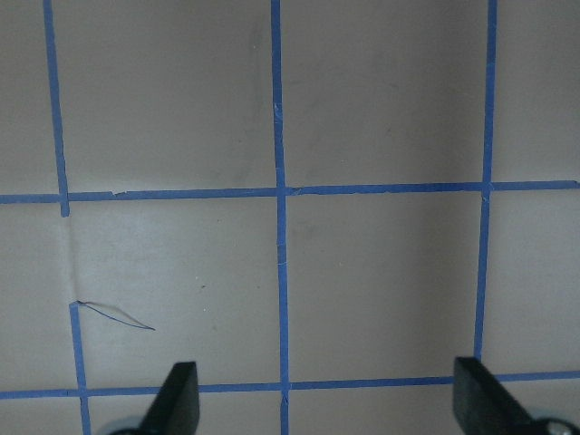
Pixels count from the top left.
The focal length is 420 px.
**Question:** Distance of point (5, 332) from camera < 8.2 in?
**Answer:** No

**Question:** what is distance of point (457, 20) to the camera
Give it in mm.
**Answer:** Maybe 461 mm.

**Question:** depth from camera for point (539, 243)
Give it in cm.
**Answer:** 50.2 cm.

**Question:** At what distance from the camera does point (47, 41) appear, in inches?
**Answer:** 17.8 in.

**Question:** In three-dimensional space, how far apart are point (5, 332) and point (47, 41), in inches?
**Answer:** approx 13.4 in

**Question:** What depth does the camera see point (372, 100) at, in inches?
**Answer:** 18.6 in, roughly.

